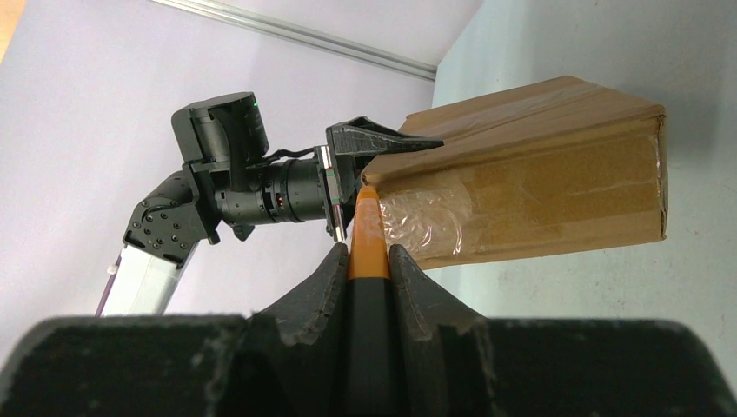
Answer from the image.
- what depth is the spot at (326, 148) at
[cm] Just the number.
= 29.2
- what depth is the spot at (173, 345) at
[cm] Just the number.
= 3.4
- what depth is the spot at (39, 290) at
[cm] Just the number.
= 73.4
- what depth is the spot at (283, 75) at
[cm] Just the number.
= 93.6
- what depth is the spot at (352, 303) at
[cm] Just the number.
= 10.4
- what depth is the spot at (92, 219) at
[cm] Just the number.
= 78.1
